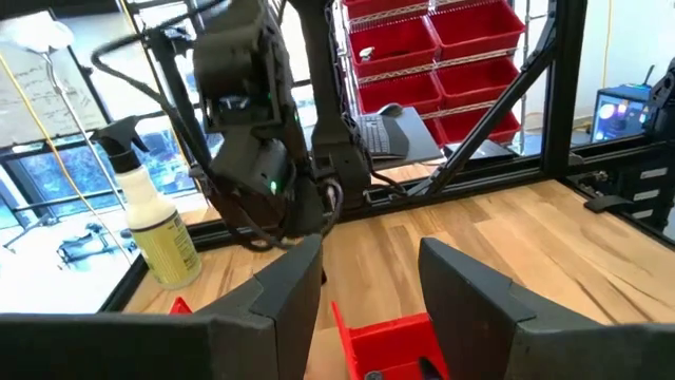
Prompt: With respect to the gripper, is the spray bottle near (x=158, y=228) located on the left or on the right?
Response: Left

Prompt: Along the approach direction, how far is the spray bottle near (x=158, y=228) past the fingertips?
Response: Roughly 33.1 cm

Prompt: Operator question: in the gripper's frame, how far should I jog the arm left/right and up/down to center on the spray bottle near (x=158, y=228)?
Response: Left by 26.5 cm; down by 15.2 cm

